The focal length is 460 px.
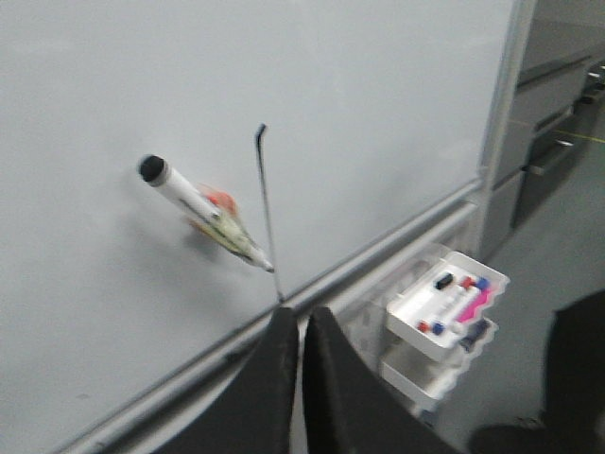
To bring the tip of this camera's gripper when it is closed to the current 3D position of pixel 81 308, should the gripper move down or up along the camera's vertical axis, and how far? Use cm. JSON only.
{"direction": "down", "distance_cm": 2.2}

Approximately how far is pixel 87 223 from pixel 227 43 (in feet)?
0.413

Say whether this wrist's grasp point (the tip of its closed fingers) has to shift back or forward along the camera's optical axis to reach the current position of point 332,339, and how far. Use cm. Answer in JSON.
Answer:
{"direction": "back", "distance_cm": 2.3}

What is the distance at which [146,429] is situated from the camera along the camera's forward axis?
0.340 metres

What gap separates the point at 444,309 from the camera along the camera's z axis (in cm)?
63.0

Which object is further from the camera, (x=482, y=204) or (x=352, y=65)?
(x=482, y=204)

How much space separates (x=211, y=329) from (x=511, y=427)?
120.1 cm

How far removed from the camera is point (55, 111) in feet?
0.698

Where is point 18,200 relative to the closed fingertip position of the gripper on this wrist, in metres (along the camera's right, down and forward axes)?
(-0.129, -0.036, 0.098)

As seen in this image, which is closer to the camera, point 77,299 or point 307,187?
point 77,299

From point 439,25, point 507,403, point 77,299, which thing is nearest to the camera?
point 77,299

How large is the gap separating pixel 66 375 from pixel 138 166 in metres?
0.126

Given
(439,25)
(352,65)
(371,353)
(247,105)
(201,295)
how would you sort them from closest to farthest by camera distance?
1. (247,105)
2. (201,295)
3. (352,65)
4. (439,25)
5. (371,353)

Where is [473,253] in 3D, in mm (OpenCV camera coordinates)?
(274, 72, 755)

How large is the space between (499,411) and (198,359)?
4.172ft

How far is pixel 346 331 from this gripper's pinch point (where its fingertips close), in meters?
0.434

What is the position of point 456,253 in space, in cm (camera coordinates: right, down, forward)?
(23.8, 7.0, 72.7)

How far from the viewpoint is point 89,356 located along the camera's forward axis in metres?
0.272

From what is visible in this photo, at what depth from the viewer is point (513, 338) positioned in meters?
1.606

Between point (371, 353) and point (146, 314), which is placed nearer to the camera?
point (146, 314)

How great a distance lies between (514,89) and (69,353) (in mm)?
596

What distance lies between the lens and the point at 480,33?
1.695 ft

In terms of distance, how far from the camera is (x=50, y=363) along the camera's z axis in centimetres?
25.5

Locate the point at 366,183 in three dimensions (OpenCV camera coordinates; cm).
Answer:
(6.0, -2.3, 44.1)

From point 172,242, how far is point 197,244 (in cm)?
1.9

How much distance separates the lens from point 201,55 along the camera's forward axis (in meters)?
0.259

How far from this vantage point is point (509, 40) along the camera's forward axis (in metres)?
0.580
